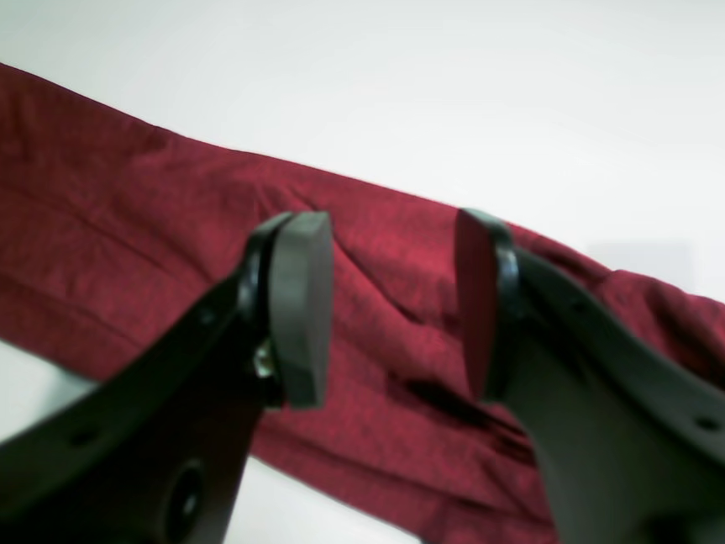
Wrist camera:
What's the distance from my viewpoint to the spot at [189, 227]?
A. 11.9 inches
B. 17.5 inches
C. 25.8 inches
A. 11.9 inches
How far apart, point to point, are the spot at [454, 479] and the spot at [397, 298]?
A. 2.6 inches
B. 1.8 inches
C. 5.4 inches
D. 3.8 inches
D. 3.8 inches
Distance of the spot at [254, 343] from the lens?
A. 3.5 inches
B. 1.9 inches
A. 3.5 inches
